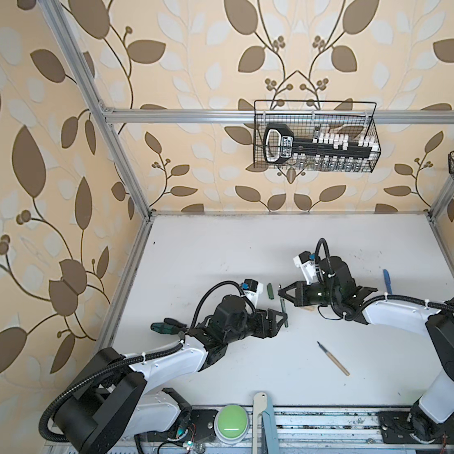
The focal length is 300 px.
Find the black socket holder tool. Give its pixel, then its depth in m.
(280, 145), 0.852 m
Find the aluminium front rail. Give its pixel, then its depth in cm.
(301, 427), 75.9 cm
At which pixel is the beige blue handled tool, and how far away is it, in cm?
(261, 409), 74.6 cm
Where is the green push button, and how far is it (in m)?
(232, 420), 0.739 m
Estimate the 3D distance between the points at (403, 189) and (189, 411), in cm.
103.5
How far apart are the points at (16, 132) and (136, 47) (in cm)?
37.5
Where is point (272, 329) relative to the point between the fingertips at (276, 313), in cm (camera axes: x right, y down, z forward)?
-1.3, 1.8, -9.6
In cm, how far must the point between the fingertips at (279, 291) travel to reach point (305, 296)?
10.8
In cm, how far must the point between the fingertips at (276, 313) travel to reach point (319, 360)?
18.2
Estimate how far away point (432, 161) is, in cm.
107.2
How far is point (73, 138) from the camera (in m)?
0.84
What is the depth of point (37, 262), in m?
0.71
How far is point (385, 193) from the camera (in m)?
1.19
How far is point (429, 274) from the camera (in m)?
1.04
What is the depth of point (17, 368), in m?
0.65
